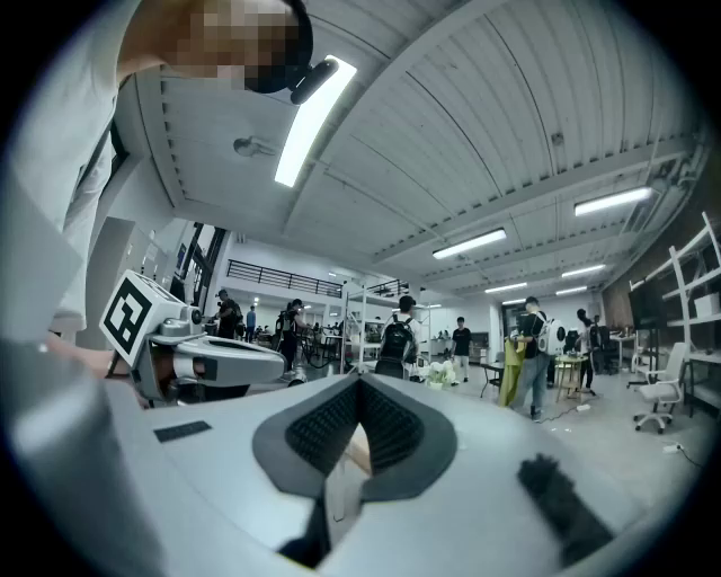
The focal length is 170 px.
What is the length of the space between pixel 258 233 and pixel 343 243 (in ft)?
5.07

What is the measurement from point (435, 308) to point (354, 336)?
3577 millimetres

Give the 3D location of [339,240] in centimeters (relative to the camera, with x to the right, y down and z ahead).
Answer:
(-47.5, -92.8, 311.4)

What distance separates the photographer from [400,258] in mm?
3738

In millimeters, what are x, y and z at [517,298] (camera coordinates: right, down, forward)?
(4942, 275, 4374)

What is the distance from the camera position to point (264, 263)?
5288 mm

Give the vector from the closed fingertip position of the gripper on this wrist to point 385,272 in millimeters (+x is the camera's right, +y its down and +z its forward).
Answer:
(508, -466, 3866)

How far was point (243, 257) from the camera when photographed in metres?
5.21

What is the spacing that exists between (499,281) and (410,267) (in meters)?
2.90

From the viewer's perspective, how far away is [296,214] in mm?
2152

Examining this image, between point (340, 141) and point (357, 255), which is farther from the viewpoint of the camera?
point (357, 255)

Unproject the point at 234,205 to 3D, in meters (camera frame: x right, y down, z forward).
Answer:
(-1.986, -1.284, 2.059)

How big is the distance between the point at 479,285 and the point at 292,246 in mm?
5296

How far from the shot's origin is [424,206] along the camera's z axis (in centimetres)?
214.3

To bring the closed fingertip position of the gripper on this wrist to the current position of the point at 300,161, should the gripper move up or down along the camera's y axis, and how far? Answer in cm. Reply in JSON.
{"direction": "up", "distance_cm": 112.0}

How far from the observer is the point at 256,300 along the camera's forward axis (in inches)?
206.64

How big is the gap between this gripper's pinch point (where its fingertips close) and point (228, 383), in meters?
0.11

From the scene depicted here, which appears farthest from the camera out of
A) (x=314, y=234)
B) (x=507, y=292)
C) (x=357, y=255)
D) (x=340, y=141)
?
(x=507, y=292)

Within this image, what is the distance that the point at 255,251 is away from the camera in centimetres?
529.3

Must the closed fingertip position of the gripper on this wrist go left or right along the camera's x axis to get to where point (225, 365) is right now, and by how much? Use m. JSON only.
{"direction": "left", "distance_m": 0.106}

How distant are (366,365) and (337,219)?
7.682 ft

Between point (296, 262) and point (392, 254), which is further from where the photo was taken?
point (296, 262)

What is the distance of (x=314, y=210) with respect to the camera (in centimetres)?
230.0

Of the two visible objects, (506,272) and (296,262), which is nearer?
(506,272)

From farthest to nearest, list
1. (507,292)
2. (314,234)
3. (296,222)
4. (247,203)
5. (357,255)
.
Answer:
(507,292) → (357,255) → (314,234) → (296,222) → (247,203)

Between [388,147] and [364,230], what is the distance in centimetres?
150.6

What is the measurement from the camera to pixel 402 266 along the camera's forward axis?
13.561 feet
